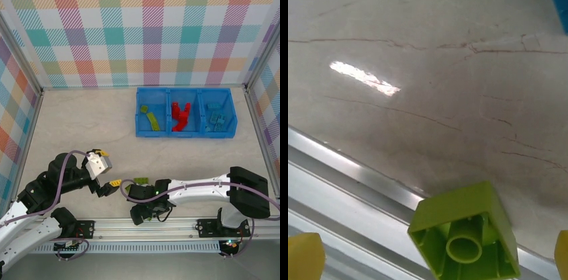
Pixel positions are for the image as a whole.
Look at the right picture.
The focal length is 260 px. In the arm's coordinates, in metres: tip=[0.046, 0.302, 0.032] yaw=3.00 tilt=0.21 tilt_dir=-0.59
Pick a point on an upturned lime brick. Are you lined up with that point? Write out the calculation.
Upturned lime brick: at (464, 235)
Spot straight below the gripper: (440, 234)
Offset right in the image ≈ 0.009 m
Offset up in the image ≈ 0.000 m
Image right, in the arm's axes = (cos(yaw), sin(yaw)) = (cos(3.00), sin(3.00)) = (-0.990, 0.141)
Image up, in the arm's axes = (-sin(yaw), cos(yaw)) = (-0.141, -0.990)
Move = offset right × image right + offset up × image up = 0.009 × (-0.990, 0.141) + 0.000 × (-0.141, -0.990) = (-0.009, 0.001) m
Goal = tip + move = (0.046, 0.302) + (-0.009, 0.001) = (0.037, 0.303) m
Length of the move = √((-0.009)² + 0.001²) = 0.009 m
Lined up (within 0.02 m)? 0.009 < 0.02, so yes
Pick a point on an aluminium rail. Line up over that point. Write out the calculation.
Aluminium rail: at (303, 158)
Spot straight below the gripper: (440, 234)
Offset right in the image ≈ -0.068 m
Offset up in the image ≈ 0.017 m
Image right, in the arm's axes = (cos(yaw), sin(yaw)) = (cos(3.00), sin(3.00)) = (-0.990, 0.141)
Image up, in the arm's axes = (-sin(yaw), cos(yaw)) = (-0.141, -0.990)
Move = offset right × image right + offset up × image up = -0.068 × (-0.990, 0.141) + 0.017 × (-0.141, -0.990) = (0.065, -0.026) m
Goal = tip + move = (0.046, 0.302) + (0.065, -0.026) = (0.111, 0.276) m
Length of the move = √(0.065² + (-0.026)²) = 0.070 m
Lined up before moving (within 0.02 m)? 0.070 ≥ 0.02, so no
